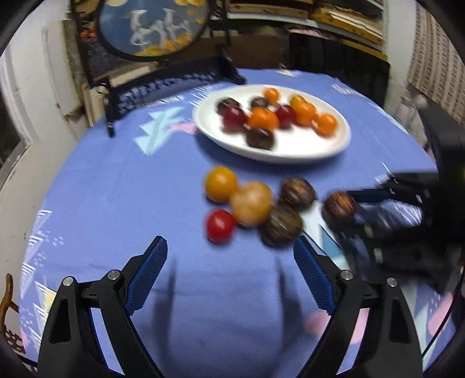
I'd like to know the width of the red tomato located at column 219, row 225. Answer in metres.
0.027 metres
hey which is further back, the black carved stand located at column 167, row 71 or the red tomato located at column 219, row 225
The black carved stand
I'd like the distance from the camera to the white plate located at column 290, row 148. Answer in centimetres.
23.8 centimetres
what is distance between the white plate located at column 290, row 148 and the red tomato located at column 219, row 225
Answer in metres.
0.158 metres
